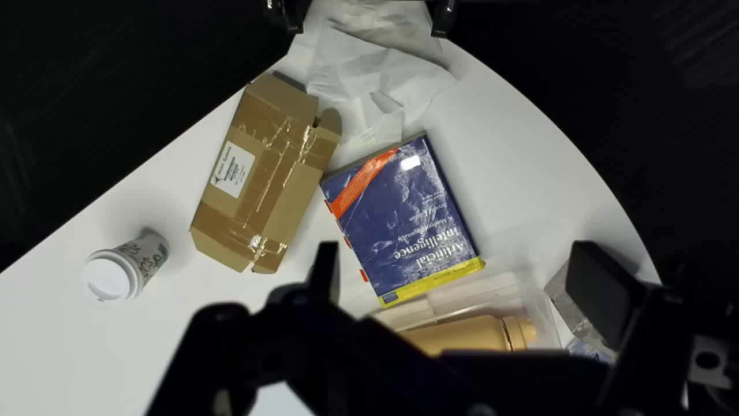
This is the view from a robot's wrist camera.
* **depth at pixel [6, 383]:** 88 cm
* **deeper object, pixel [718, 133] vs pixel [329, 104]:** pixel [718, 133]
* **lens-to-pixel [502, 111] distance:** 63 cm
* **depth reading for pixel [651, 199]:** 134 cm
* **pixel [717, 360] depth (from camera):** 11 cm
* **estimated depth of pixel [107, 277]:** 65 cm
